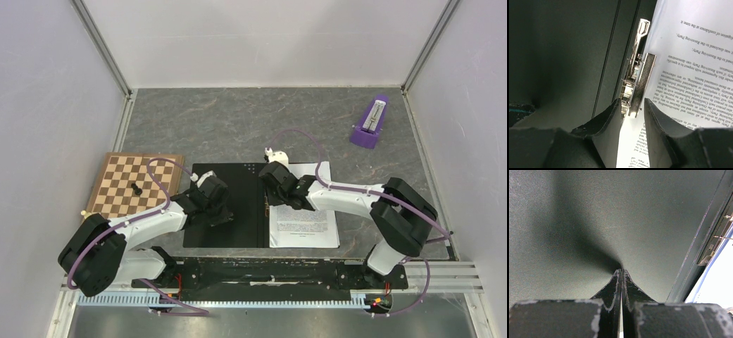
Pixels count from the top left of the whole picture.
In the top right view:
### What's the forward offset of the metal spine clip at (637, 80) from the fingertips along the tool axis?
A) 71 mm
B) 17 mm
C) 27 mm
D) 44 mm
C)

